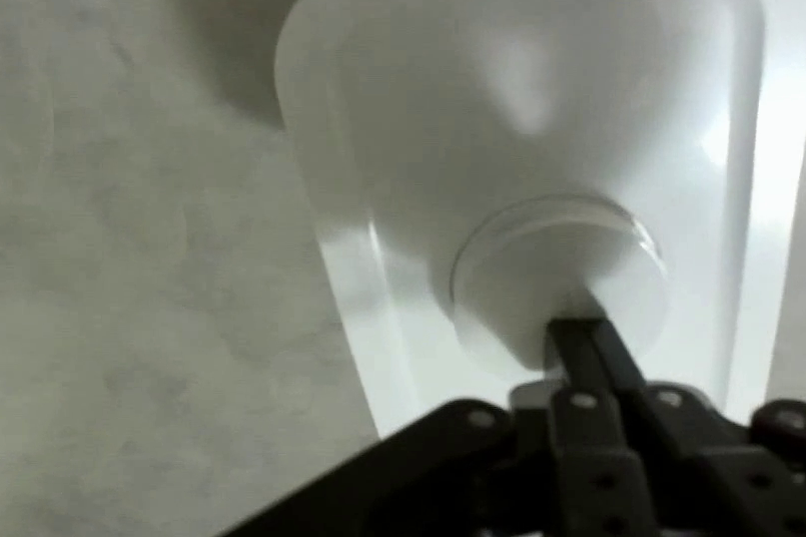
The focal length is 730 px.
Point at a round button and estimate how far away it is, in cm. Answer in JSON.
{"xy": [559, 260], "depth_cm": 16.1}
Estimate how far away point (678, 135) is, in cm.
15.3
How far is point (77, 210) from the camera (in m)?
0.35
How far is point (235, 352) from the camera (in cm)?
41.0
